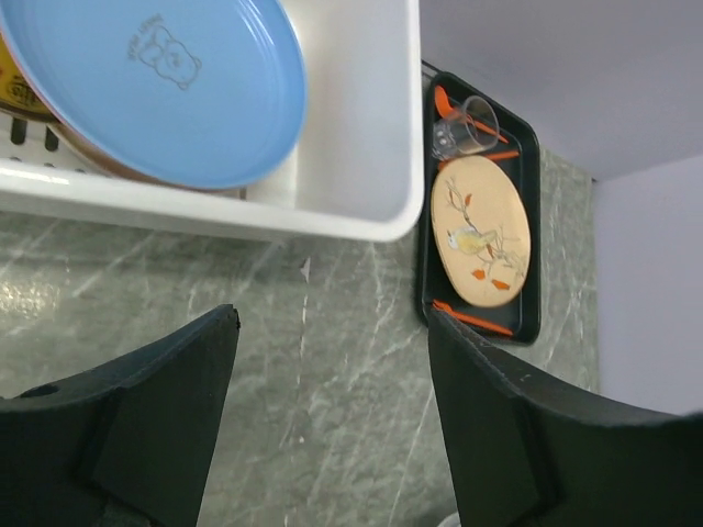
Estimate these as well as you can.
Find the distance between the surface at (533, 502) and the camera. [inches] 2.6 inches.
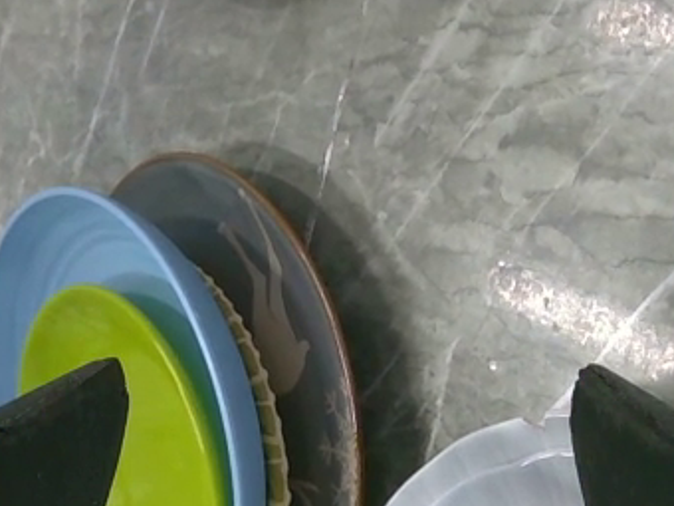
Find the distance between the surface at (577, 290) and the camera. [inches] 8.4 inches.
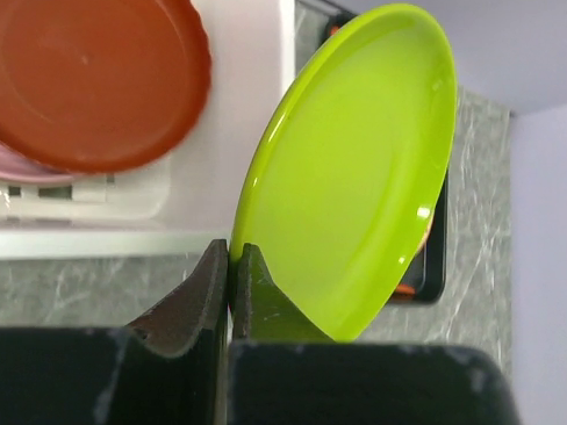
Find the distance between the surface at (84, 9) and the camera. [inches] 12.0 inches.
